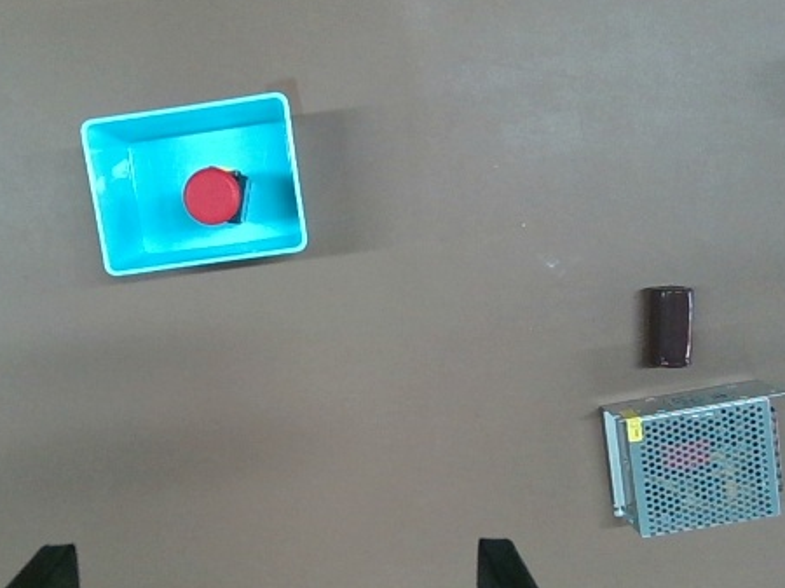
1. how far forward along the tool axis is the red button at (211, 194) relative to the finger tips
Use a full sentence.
Along the gripper's pointing direction, the red button at (211, 194) lies ahead of the fingertips by 303 mm.
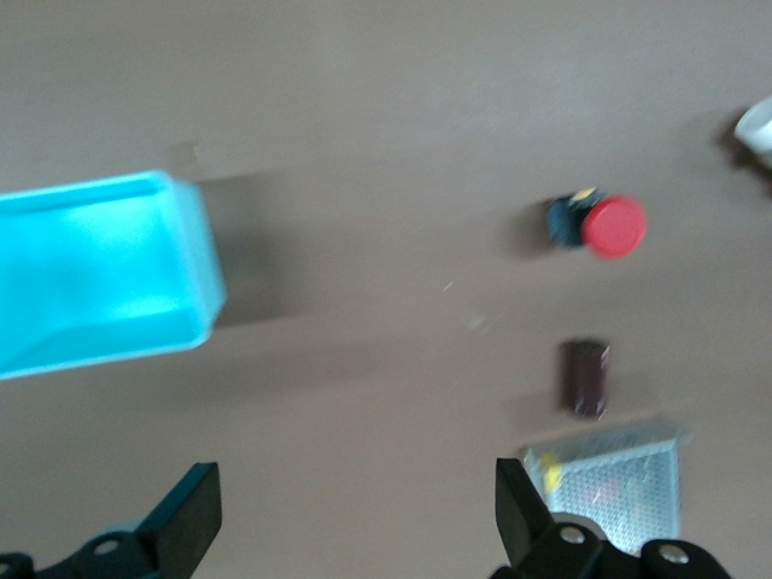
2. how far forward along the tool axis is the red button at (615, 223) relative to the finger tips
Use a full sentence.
Along the gripper's pointing direction, the red button at (615, 223) lies ahead of the fingertips by 137 mm.
